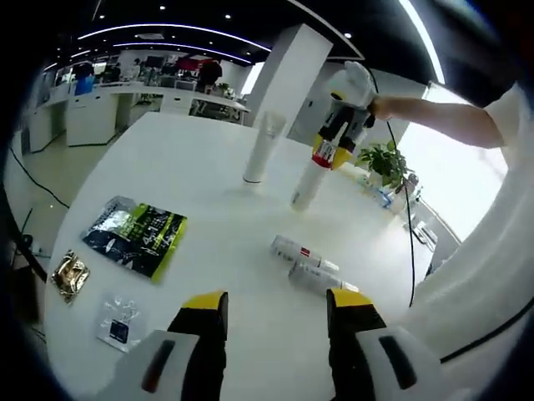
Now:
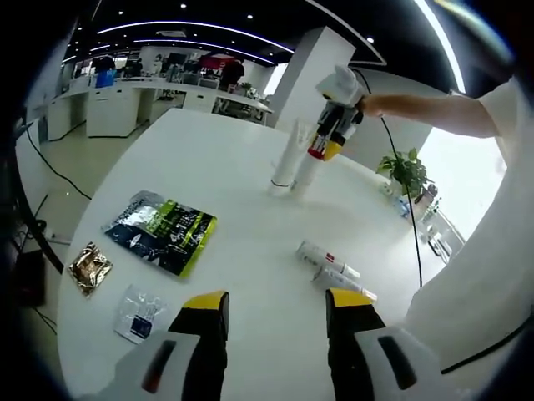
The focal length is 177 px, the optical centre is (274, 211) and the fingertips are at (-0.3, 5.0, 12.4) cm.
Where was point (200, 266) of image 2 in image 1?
[172, 267]
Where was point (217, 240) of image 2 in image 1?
[188, 240]
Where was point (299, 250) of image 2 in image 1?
[273, 245]
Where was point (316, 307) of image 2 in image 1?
[294, 302]
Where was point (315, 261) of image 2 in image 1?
[290, 256]
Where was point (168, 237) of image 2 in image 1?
[141, 240]
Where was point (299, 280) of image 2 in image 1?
[273, 276]
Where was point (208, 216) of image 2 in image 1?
[178, 217]
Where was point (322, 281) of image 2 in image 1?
[299, 277]
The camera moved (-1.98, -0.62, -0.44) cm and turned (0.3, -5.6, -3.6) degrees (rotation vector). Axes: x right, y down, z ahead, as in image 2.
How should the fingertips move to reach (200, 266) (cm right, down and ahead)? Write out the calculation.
In image 1: (172, 267)
Lens distortion: too large to triangulate
Estimated depth ≈ 20.6 cm
Right of the camera ≈ -9.6 cm
Down from the camera ≈ 7.1 cm
From the fingertips = (right, down, depth) − fingertips = (-9.6, 7.1, 20.6) − (-0.3, 5.0, 12.4) = (-9.3, 2.1, 8.2) cm
Between the fingers? no
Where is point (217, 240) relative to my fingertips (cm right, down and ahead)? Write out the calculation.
In image 1: (188, 240)
Lens distortion: too large to triangulate
Estimated depth ≈ 25.0 cm
Right of the camera ≈ -8.5 cm
Down from the camera ≈ 4.2 cm
From the fingertips = (right, down, depth) − fingertips = (-8.5, 4.2, 25.0) − (-0.3, 5.0, 12.4) = (-8.2, -0.8, 12.6) cm
Between the fingers? no
